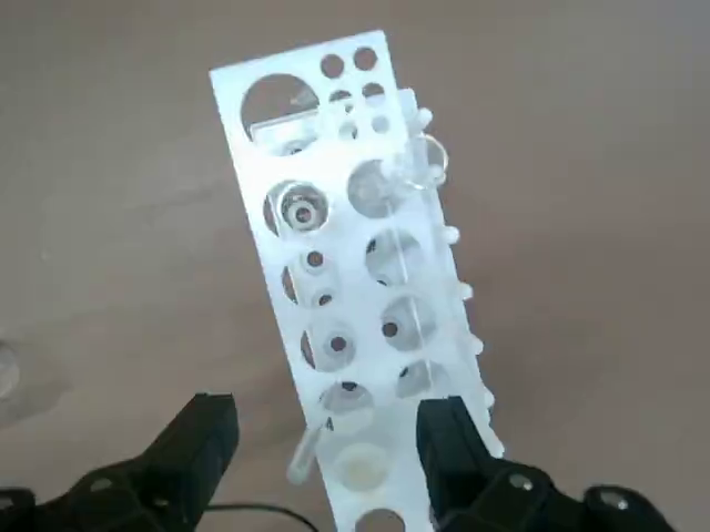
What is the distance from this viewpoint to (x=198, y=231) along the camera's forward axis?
260mm

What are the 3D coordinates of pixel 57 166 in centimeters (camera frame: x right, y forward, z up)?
(-17.8, 25.1, 6.1)

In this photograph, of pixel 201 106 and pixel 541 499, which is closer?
pixel 541 499

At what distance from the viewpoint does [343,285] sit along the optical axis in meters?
0.171

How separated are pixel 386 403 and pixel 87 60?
0.832 feet

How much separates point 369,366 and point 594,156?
208mm

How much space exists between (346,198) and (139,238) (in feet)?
0.515

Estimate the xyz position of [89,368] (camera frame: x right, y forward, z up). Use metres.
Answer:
(-0.167, 0.264, -0.061)

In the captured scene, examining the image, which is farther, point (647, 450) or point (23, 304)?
point (647, 450)

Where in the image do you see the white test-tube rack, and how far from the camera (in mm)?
[334,222], 169 mm

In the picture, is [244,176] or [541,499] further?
[244,176]

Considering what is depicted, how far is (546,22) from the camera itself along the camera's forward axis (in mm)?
262

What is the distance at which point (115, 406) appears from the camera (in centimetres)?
26.8

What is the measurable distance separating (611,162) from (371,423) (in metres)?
0.228

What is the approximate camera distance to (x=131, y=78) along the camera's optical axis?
248 mm

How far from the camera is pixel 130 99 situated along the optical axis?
250mm

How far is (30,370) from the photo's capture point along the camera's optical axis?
262 millimetres

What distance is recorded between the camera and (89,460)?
27.1cm

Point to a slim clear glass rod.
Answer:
(306, 447)
